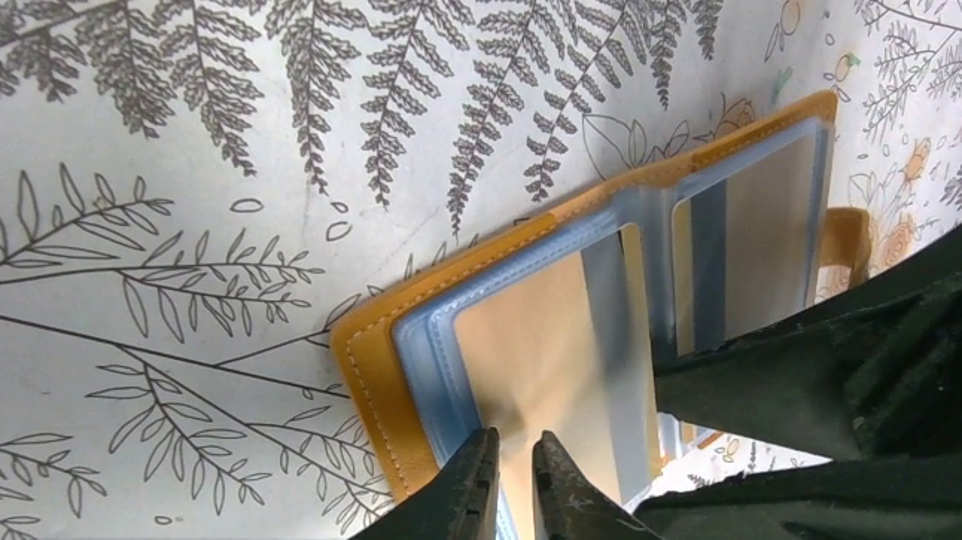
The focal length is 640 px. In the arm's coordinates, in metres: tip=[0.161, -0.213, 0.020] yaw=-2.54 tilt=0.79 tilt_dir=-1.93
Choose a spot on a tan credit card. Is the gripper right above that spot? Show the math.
Tan credit card: pixel (557, 372)
Where the gripper would land: (502, 436)
Error right in the picture ~ 0.017 m
Error up in the picture ~ 0.012 m
Picture right, in the arm's axes = (cos(yaw), sin(yaw)) = (cos(-2.54), sin(-2.54)) = (-0.824, -0.566)
Picture up, in the arm's axes = (-sin(yaw), cos(yaw)) = (0.566, -0.824)
Move = error right * picture right + error up * picture up = 0.017 * (-0.824, -0.566) + 0.012 * (0.566, -0.824) = (-0.007, -0.020) m
Target = tip + move = (0.161, -0.213) + (-0.007, -0.020) = (0.154, -0.233) m
Distance to move = sqrt((-0.007)**2 + (-0.020)**2) = 0.021 m
Lined up (within 0.02 m)? 0.021 >= 0.02, so no
